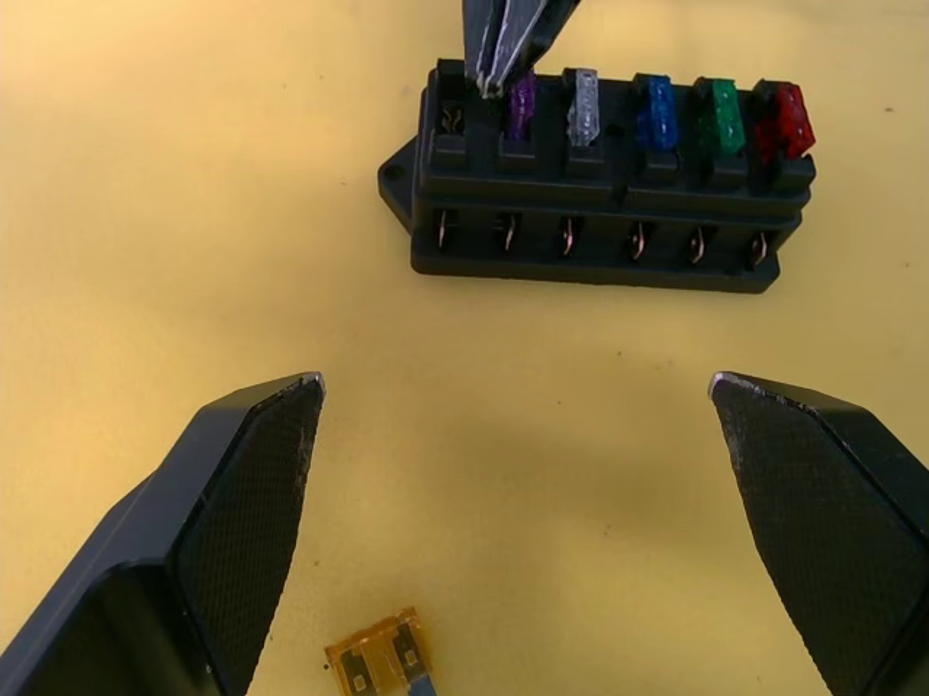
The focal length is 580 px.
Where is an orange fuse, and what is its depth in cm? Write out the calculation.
Location: (382, 659)
Edges: (335, 670), (423, 649)
Apparent size = √((423 - 335)² + (670 - 649)²) = 90 px
Physical size ≈ 1.7 cm
Depth = focal length · physical size / apparent size = 580 · 1.7 / 90 = 11.0 cm
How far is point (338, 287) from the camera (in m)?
0.144
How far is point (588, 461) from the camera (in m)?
0.125
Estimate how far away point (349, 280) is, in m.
0.145
